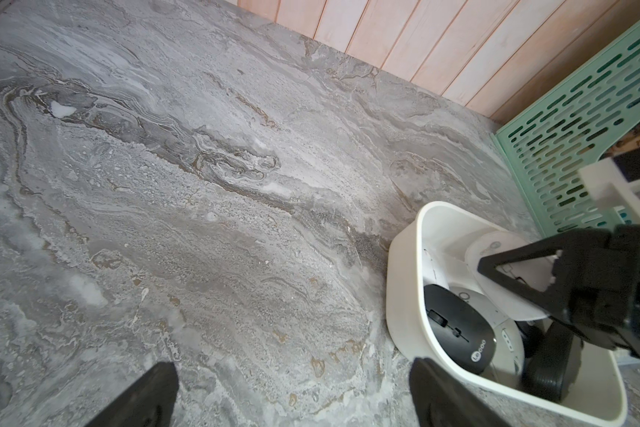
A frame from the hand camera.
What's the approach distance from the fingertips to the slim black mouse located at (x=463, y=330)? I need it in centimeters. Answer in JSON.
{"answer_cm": 9.3}
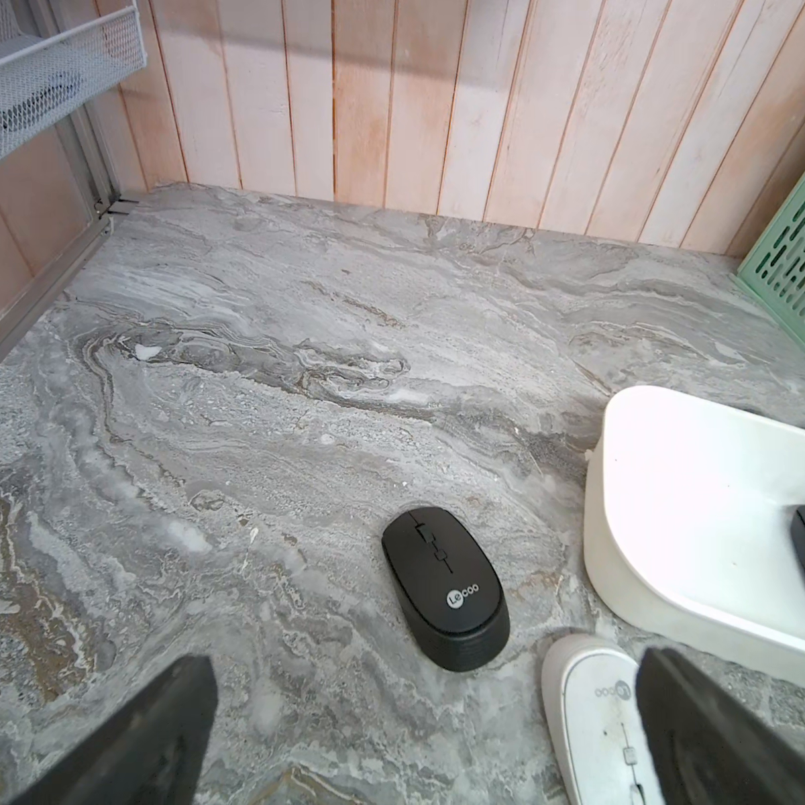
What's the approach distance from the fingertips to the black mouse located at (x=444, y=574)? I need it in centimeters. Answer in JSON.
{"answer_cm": 12.9}
